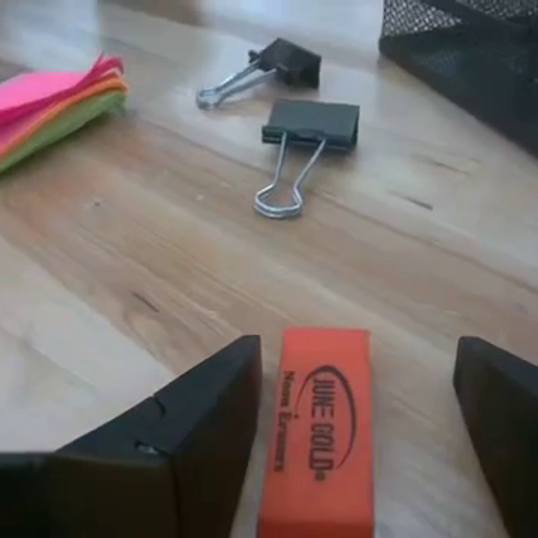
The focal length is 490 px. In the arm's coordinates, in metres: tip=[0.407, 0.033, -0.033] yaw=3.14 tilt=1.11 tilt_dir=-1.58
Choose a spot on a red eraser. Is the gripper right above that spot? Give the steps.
Red eraser: at (319, 428)
Spot straight below the gripper: (360, 354)
Gap right in the picture ~ -0.010 m
Gap up in the picture ~ -0.026 m
Picture right, in the arm's axes = (cos(yaw), sin(yaw)) = (cos(3.14), sin(3.14)) = (-1.000, 0.002)
Picture up, in the arm's axes = (-sin(yaw), cos(yaw)) = (-0.002, -1.000)
Move = gap right * picture right + gap up * picture up = -0.010 * (-1.000, 0.002) + (-0.026) * (-0.002, -1.000) = (0.010, 0.026) m
Goal = tip + move = (0.407, 0.033) + (0.010, 0.026) = (0.417, 0.059) m
Distance to move = sqrt(0.010**2 + 0.026**2) = 0.028 m
Lined up (within 0.02 m)? 0.028 >= 0.02, so no
